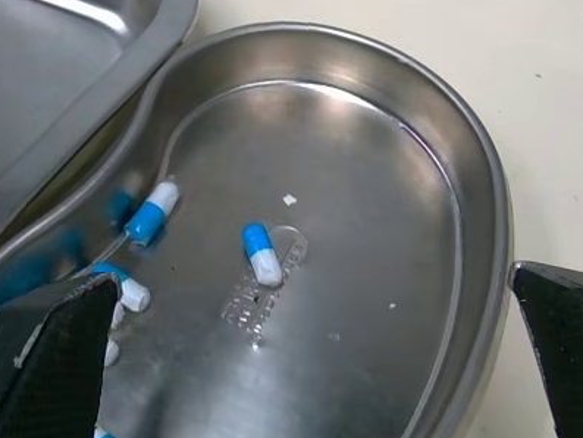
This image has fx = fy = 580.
Measured from the camera, the surface at [463, 377] is 138 mm away.
The camera's distance to the surface at [179, 138] comes out to 187 mm.
In the real scene, the surface at [75, 83] and the surface at [179, 138] are separated by 50 mm, point to point.
In the comparison between the surface at [25, 246] and the surface at [147, 22], the closer to the camera is the surface at [25, 246].
